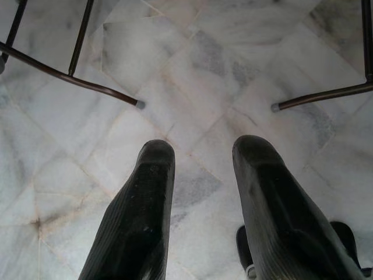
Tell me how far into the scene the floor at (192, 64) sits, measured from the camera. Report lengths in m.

0.816

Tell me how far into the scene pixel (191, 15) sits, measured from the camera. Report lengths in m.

0.879

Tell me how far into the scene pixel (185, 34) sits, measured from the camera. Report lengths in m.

0.858

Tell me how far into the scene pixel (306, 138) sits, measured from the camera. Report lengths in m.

0.695

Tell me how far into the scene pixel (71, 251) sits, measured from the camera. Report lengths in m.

0.714

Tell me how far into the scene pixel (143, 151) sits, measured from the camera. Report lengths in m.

0.118

